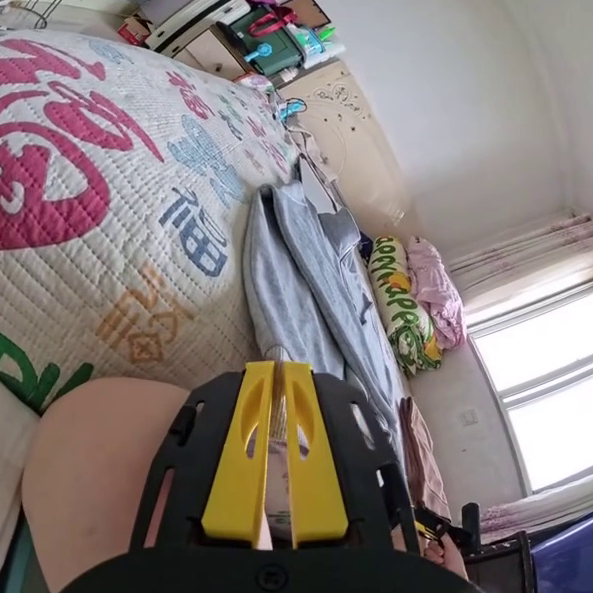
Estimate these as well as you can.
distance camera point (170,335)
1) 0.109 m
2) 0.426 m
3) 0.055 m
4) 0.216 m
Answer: 4) 0.216 m
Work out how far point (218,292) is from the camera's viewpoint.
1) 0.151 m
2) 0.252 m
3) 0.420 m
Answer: 2) 0.252 m
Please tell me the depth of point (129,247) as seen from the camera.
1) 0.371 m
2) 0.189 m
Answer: 2) 0.189 m
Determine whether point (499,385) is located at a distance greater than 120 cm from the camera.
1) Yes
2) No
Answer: 1) Yes
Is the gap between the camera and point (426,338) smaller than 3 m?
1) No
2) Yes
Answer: 2) Yes
